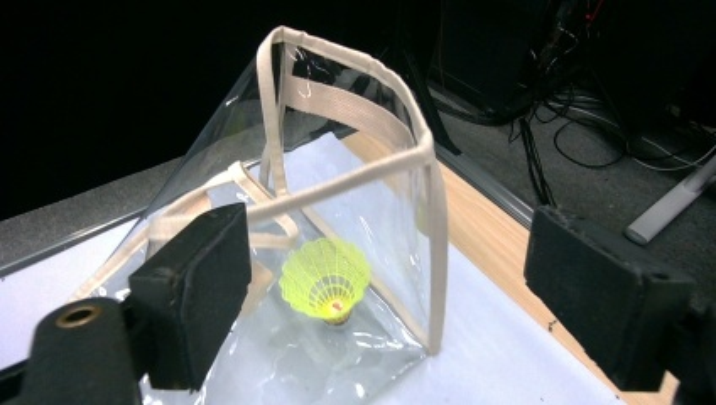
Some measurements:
Input: How much jaw opening does the shuttlecock located at (x=326, y=280) require? [inches] Return JSON.
Output: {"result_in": 2.4}
